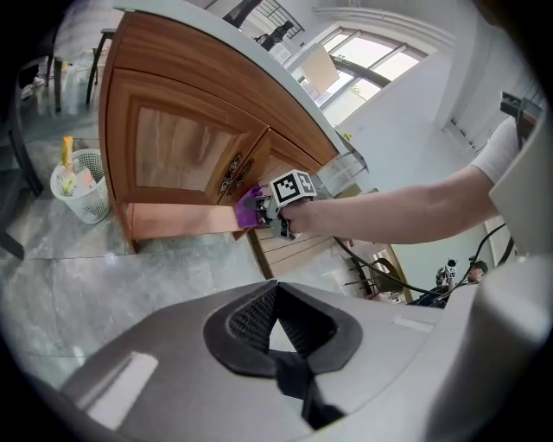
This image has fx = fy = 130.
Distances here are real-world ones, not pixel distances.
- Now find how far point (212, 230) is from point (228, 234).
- I'd say 21.4 centimeters.
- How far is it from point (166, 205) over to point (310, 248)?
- I get 122.5 centimeters.
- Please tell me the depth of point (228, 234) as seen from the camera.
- It's roughly 85.4 centimeters from the lens.
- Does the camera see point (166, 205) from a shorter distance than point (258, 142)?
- no
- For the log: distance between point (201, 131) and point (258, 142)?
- Best guess: 12.4 centimeters.
